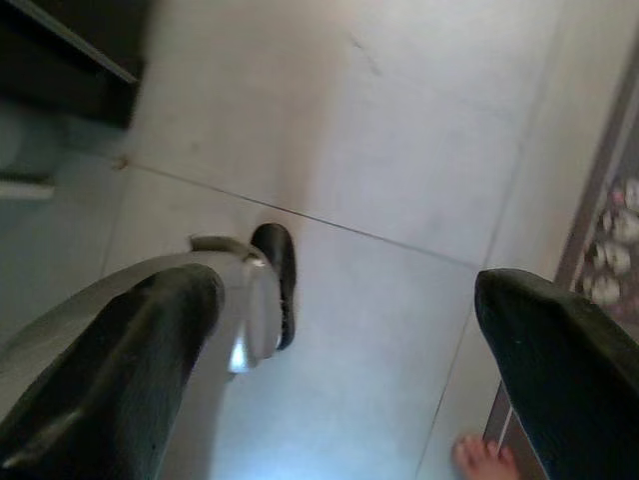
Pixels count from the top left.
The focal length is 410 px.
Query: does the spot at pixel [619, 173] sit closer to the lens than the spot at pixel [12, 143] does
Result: No
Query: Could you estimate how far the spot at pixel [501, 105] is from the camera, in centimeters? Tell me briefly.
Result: From where the picture was taken, the spot at pixel [501, 105] is about 63.1 cm away.
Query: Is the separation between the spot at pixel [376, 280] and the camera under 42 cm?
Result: No
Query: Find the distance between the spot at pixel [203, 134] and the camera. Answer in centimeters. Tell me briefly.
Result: The range from the camera to the spot at pixel [203, 134] is 62.0 cm.
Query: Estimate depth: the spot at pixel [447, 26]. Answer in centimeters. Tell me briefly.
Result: The spot at pixel [447, 26] appears at a camera distance of 61.5 cm.
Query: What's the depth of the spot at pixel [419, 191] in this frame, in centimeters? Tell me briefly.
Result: The spot at pixel [419, 191] has a depth from the camera of 63.1 cm.
